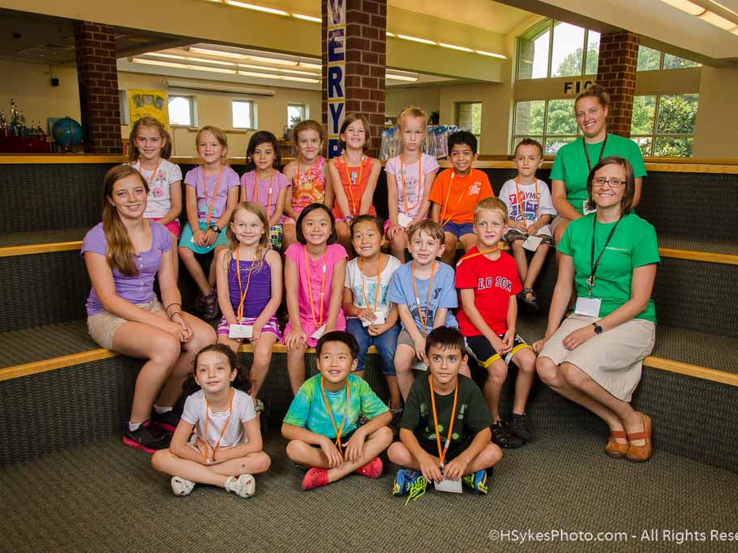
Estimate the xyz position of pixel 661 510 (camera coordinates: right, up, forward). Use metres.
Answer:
(0.97, -0.78, 1.91)

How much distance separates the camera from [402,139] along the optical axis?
130 inches

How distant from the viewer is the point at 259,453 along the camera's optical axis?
7.01ft

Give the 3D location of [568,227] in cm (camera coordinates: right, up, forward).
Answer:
(86, 21, 249)

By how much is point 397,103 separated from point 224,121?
5.12 meters

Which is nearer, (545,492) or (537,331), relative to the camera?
(545,492)

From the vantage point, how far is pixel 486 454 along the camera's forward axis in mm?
2032

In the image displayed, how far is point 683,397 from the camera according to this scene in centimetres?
224

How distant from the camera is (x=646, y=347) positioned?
231 centimetres

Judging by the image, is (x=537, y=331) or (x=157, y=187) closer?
(x=537, y=331)

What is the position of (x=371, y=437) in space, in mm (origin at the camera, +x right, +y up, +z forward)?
(8, -600, 2170)

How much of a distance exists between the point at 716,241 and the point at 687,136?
10.5 m

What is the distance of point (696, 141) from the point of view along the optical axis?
11.3 m

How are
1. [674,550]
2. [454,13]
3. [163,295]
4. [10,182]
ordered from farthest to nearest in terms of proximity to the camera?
[454,13], [10,182], [163,295], [674,550]

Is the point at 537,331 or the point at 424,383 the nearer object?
the point at 424,383

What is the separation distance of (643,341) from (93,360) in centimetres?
224

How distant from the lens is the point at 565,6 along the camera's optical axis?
687 centimetres

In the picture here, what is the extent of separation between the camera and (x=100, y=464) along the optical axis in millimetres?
2259

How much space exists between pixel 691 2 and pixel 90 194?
6128mm

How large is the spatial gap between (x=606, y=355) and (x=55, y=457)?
219 cm

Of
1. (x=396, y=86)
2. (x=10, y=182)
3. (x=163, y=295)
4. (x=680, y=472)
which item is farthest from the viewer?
(x=396, y=86)

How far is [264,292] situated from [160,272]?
0.47m

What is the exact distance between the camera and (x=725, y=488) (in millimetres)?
2057
